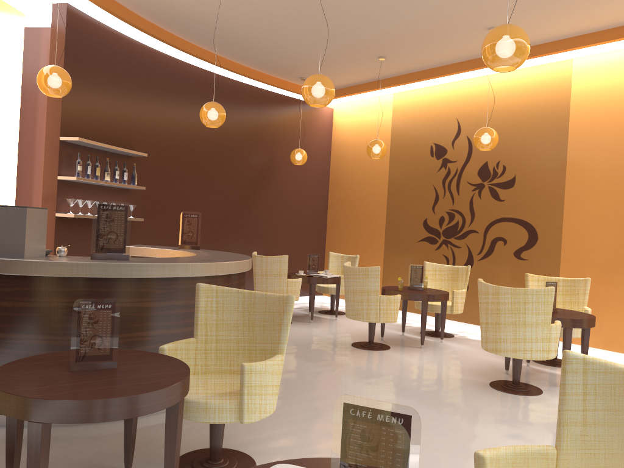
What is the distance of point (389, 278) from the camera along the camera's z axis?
943 cm

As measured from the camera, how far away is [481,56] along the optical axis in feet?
25.4

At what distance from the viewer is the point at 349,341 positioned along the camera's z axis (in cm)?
687

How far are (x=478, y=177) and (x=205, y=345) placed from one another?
599cm

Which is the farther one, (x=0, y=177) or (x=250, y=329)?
(x=0, y=177)

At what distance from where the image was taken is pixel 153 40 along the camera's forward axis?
748 cm

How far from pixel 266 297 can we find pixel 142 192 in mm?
4750

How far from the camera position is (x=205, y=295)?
342 centimetres

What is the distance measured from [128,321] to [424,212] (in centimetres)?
615

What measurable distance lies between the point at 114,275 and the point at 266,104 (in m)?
6.47

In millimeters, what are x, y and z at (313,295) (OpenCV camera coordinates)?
(23, 922, 8056)

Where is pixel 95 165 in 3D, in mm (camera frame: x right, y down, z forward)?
(-2623, -830, 6543)

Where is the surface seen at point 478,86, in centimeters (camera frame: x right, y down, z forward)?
(254, -225, 827)

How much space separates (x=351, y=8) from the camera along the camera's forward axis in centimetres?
631

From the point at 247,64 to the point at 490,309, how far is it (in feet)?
19.0

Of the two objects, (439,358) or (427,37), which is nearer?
(439,358)

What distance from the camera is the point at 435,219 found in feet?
28.8

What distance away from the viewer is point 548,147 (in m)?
7.41

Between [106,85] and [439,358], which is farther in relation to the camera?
[106,85]

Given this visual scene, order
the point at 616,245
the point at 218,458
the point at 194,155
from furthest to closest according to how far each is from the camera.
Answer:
the point at 194,155 > the point at 616,245 > the point at 218,458

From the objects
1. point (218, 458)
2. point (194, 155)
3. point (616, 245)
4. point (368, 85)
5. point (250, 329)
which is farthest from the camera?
point (368, 85)

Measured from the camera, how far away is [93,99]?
663 centimetres

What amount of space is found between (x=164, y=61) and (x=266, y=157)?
2.51 m
